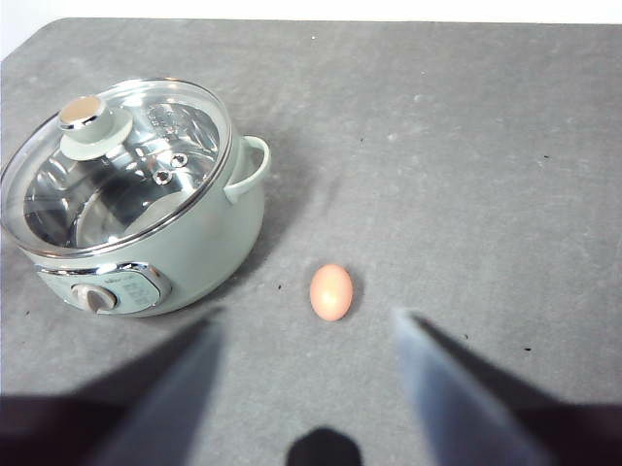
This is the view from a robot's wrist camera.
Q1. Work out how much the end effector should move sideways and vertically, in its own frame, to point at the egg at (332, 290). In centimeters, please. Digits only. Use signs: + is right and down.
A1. [1.3, 13.2]

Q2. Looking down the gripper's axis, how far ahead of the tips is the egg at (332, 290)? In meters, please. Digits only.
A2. 0.265

